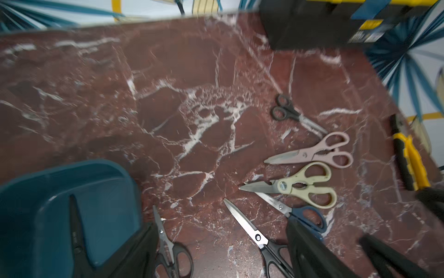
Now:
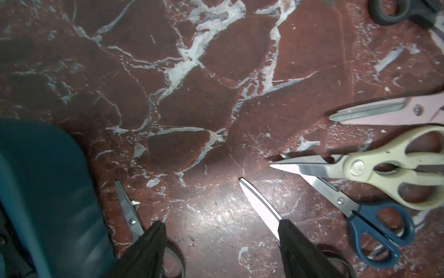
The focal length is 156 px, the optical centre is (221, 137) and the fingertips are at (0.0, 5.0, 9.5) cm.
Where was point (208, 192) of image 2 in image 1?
[206, 208]
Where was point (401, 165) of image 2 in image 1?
[306, 183]
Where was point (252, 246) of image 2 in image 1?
[235, 244]
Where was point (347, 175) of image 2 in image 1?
[279, 190]
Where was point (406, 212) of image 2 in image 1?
[317, 210]
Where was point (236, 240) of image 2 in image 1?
[225, 241]
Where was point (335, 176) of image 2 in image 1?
[274, 192]
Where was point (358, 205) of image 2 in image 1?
[290, 208]
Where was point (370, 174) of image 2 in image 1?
[291, 189]
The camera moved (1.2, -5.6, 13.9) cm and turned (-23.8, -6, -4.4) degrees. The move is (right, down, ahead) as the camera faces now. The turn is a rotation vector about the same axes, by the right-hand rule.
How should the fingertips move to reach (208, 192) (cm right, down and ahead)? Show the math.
Match in image 1: (206, 208)
Lens distortion: small
With the camera's turn undone = (206, 208) rotated by (23.8, 6, 4.4) degrees = (221, 138)
Shift in y = 138 − 192 = -54 px
Pixels from centre = 138 − 137 = 1 px
Depth = (focal length × move down − pixels from centre × move ahead) ÷ shift = (156 × (-5.6) − 1 × 13.9) ÷ (-54) = (-873.6 − 13.9) ÷ (-54) = -887.5 ÷ (-54) = 16.4 cm
Right of the camera ≈ -1.4 cm
Down from the camera ≈ 5.4 cm
From the fingertips = (right, down, depth) − fingertips = (-1.4, 5.4, 16.4) − (0.0, 5.0, 9.5) = (-1.4, 0.4, 6.9) cm
If I closed now, would that point be between the fingertips? no
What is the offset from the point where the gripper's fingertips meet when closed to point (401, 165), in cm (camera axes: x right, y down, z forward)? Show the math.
Match in image 1: (306, 183)
Lens distortion: small
With the camera's turn undone = (306, 183) rotated by (23.8, 6, 4.4) degrees = (323, 125)
Shift in x = 323 − 401 = -78 px
Pixels from centre = 323 − 221 = 102 px
Depth = (focal length × move right − pixels from centre × move ahead) ÷ shift = (156 × 1.2 − 102 × 13.9) ÷ (-78) = (187.2 − 1417.8) ÷ (-78) = -1230.6 ÷ (-78) = 15.8 cm
Right of the camera ≈ 18.3 cm
Down from the camera ≈ 2.6 cm
From the fingertips = (right, down, depth) − fingertips = (18.3, 2.6, 15.8) − (0.0, 5.0, 9.5) = (18.3, -2.4, 6.3) cm
If I closed now, would that point be between the fingertips? no
